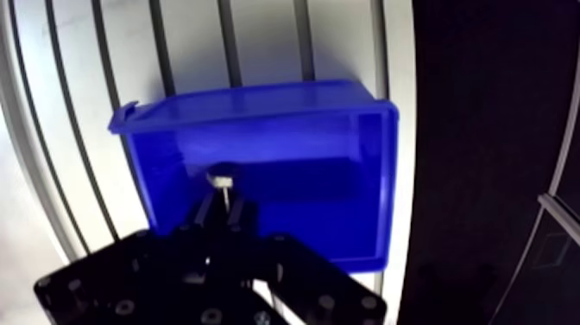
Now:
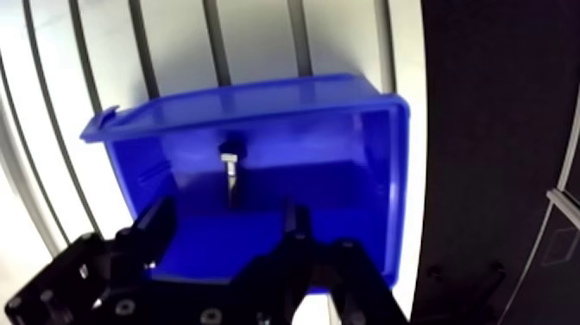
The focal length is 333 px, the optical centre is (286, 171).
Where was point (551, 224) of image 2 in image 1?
[541, 228]
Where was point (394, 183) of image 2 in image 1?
[384, 180]
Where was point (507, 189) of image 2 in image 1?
[498, 192]
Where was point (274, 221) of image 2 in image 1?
[276, 210]
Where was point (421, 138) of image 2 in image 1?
[411, 139]
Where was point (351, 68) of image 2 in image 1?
[349, 75]
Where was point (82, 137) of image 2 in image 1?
[109, 128]
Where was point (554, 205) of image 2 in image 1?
[545, 210]
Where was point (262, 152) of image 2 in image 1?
[267, 147]
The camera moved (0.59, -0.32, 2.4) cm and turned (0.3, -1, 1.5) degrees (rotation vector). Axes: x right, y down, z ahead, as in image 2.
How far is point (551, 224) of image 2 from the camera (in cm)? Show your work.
In image 1: (541, 228)
Lens distortion: too large to triangulate
Depth ≈ 128.3 cm
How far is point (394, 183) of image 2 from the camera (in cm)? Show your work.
In image 1: (384, 180)
Lens distortion: small
With the camera's turn undone = (384, 180) rotated by (-0.3, 1, -1.5) degrees = (391, 179)
Disparity in y = 179 - 183 = -4 px, too small to triangulate
Depth ≈ 14.2 cm
